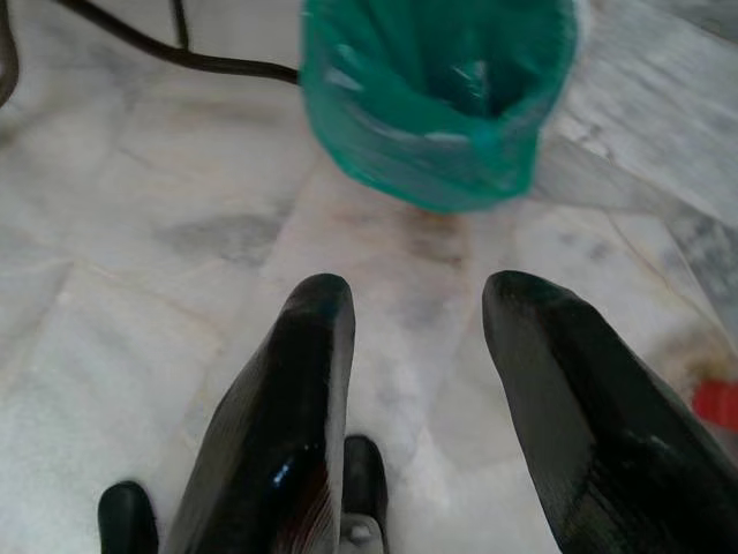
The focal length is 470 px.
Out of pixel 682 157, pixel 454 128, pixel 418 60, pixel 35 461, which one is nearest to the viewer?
pixel 454 128

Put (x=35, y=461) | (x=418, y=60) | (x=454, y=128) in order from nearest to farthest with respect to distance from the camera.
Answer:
(x=454, y=128), (x=418, y=60), (x=35, y=461)

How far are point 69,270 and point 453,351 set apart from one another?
0.60 metres

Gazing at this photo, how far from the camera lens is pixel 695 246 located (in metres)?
0.71

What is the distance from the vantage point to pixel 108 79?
2.722 ft

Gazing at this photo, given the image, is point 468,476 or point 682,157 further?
point 682,157

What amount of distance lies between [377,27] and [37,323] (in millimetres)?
643

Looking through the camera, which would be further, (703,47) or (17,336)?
(703,47)

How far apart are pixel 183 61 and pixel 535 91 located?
47.3 centimetres

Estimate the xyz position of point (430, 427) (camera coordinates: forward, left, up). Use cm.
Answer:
(64.7, -8.6, -21.4)

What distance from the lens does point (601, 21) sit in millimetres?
820

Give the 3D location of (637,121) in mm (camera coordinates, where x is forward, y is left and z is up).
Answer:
(768, -445, 252)

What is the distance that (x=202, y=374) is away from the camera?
672mm

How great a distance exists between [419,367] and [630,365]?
61.6 centimetres

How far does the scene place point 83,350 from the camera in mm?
685

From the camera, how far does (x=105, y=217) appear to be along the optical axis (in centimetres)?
74.1

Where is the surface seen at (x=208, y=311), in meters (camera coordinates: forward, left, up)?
(0.694, 0.240, -0.056)

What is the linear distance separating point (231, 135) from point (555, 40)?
514mm

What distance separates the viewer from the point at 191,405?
66.2 centimetres

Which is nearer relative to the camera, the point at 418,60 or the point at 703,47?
the point at 418,60

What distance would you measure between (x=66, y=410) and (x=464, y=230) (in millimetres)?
638

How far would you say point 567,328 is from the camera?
6.9 centimetres

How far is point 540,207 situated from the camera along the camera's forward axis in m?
0.72
